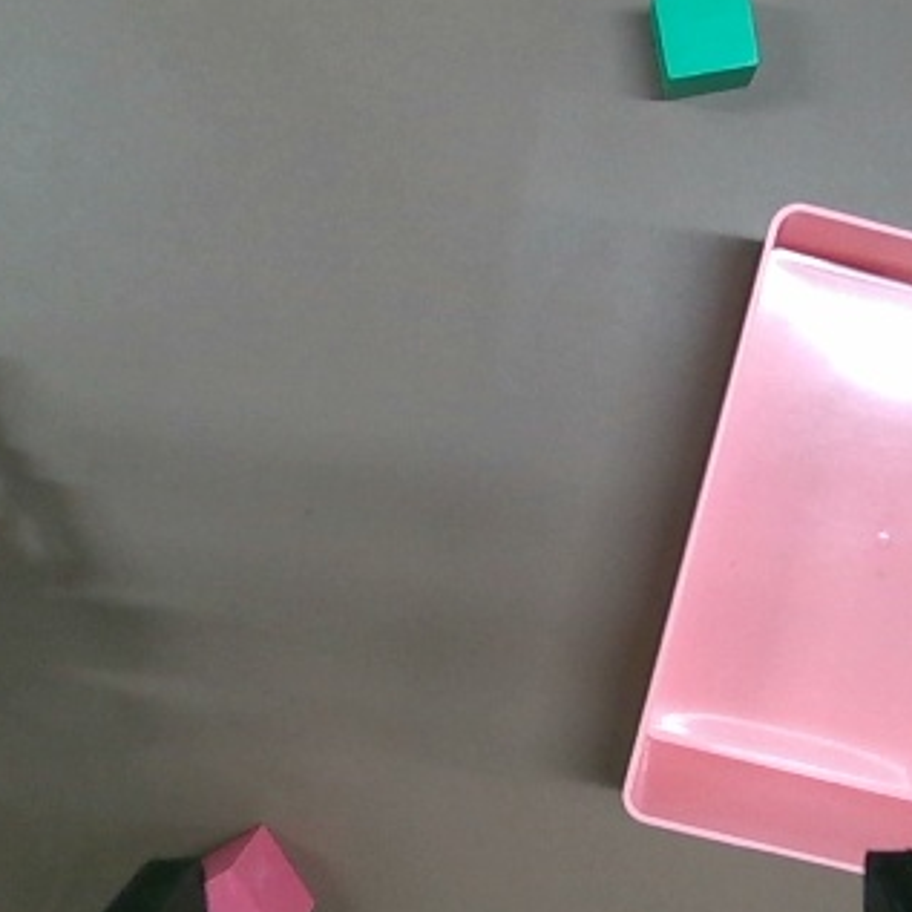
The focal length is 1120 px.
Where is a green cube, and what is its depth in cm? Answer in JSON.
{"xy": [703, 12], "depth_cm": 57.3}
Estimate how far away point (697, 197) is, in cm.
63.4
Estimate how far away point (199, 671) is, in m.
0.668
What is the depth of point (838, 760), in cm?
66.8
